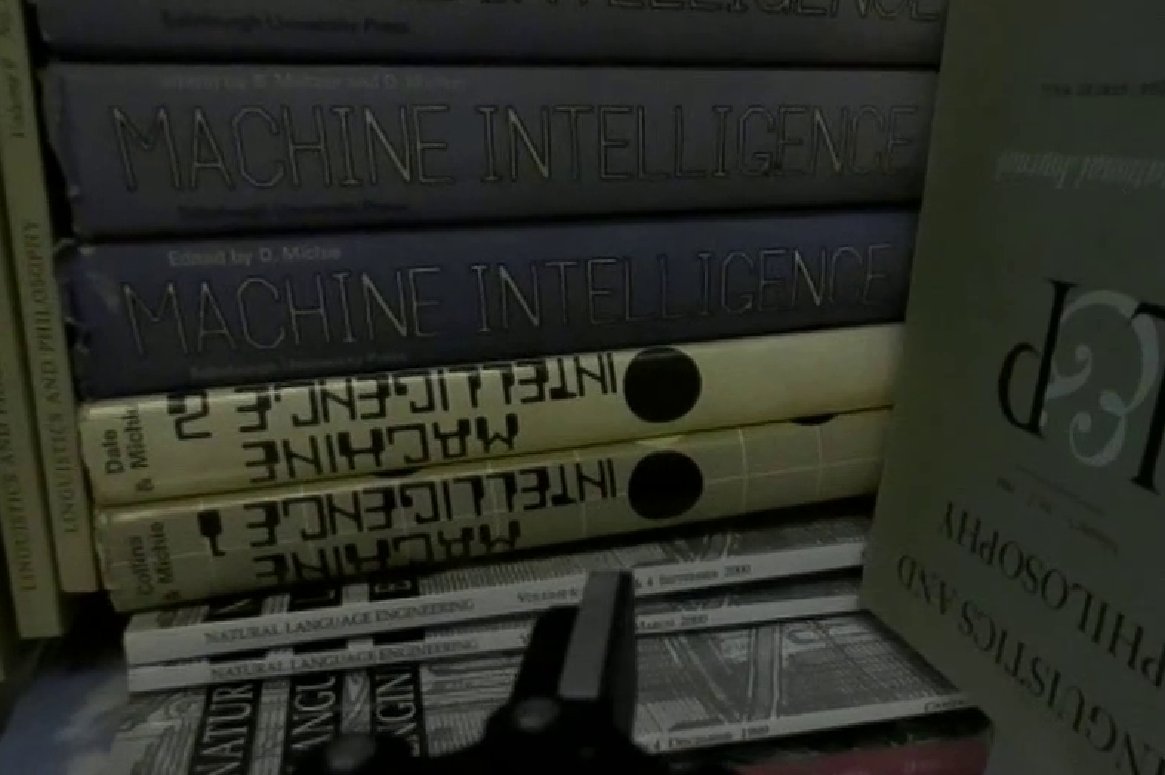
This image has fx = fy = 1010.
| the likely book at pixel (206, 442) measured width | 2.6 centimetres. |
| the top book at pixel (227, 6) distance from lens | 23.3 centimetres. |
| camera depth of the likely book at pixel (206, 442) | 26.4 centimetres. |
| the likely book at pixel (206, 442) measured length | 22.7 centimetres. |
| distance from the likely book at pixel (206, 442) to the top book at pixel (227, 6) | 10.6 centimetres. |
